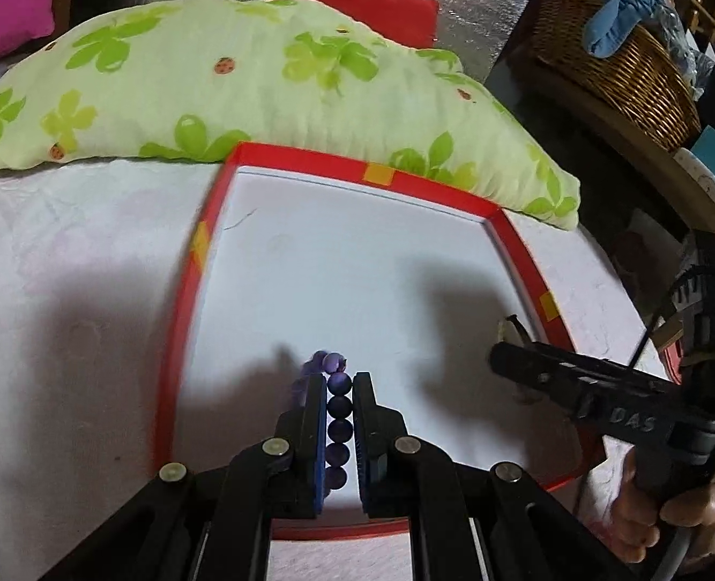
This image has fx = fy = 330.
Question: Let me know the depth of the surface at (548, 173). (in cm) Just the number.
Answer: 38

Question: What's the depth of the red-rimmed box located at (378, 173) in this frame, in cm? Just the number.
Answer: 28

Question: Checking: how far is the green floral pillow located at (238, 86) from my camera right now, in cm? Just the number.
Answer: 23

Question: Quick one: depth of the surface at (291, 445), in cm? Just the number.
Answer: 7

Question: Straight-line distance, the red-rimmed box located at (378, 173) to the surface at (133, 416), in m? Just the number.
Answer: 0.26

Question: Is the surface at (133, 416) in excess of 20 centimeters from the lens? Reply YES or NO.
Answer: NO

